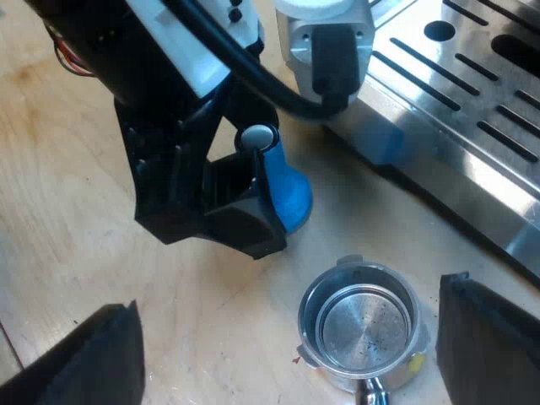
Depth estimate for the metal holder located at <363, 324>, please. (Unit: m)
0.272 metres

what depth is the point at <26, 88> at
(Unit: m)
0.419 metres

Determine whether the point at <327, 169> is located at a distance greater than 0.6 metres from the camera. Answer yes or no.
no

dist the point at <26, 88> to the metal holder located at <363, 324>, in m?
0.329 metres

